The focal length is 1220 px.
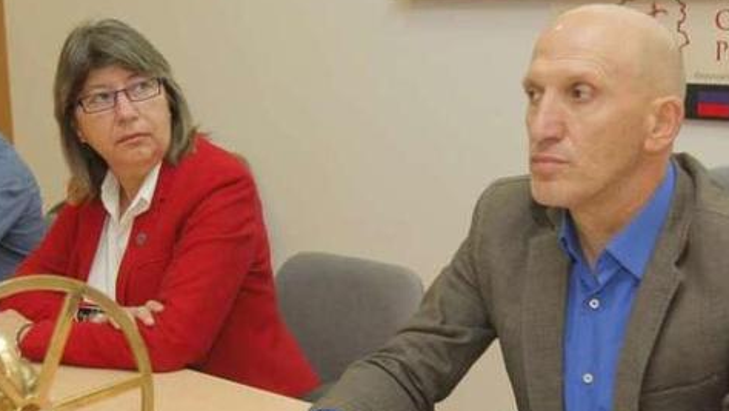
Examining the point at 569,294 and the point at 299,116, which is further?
the point at 299,116

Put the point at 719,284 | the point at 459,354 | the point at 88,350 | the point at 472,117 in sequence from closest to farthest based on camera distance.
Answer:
the point at 719,284
the point at 459,354
the point at 88,350
the point at 472,117

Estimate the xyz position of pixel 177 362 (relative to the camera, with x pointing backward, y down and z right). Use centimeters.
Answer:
(-219, 28, -34)

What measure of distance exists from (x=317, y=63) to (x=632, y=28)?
2.17 meters

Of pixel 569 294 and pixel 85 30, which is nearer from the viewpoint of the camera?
pixel 569 294

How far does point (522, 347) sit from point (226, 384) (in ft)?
1.94

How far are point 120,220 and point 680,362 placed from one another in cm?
130

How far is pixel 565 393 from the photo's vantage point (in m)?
1.72

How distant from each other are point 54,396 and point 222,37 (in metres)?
2.20

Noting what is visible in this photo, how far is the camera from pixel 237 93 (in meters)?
4.02

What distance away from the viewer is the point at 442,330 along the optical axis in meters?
1.86

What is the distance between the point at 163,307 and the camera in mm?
2245

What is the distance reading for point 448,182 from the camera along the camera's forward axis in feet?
11.2

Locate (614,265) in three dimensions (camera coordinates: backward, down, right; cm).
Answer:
(-168, 8, 35)

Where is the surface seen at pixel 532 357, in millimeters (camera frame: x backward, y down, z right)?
(-1728, 218, 241)

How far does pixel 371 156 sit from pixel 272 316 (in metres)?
1.26

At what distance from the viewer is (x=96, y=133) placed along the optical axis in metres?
2.40

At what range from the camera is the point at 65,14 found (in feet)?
15.5

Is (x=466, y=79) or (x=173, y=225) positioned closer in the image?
(x=173, y=225)

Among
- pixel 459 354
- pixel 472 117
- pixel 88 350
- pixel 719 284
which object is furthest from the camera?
pixel 472 117

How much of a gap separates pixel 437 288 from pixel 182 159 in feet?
2.46

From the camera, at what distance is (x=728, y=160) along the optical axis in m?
2.82

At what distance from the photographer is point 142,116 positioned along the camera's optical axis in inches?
93.9
